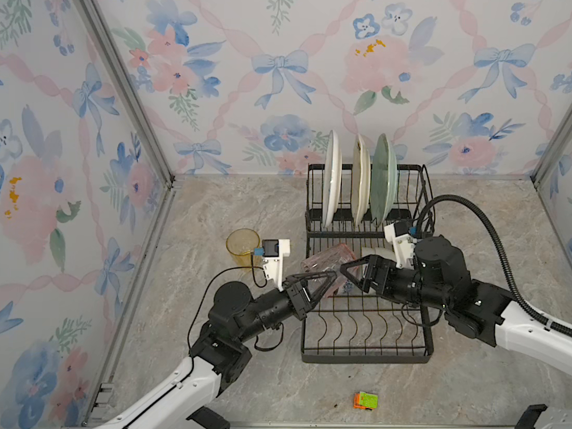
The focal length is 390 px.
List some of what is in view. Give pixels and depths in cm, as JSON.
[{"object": "small colourful toy cube", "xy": [361, 400], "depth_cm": 79.3}]
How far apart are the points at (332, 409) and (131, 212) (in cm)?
73.5
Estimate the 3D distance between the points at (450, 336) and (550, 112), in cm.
69.1
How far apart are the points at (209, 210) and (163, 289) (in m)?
0.268
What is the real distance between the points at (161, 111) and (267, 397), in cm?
79.6
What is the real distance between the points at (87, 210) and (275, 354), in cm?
53.1
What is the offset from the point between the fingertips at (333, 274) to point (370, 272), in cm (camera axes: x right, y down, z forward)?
6.2, -1.2, -6.2
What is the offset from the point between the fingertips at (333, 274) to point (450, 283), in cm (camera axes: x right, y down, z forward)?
17.5, -0.7, -13.9
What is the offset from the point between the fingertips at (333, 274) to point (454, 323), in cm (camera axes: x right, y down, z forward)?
18.1, 5.3, -13.9
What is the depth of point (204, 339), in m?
0.628
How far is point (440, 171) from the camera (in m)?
1.248
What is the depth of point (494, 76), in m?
1.010
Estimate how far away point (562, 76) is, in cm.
100.6
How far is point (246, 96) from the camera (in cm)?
104.9
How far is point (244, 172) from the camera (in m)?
1.253
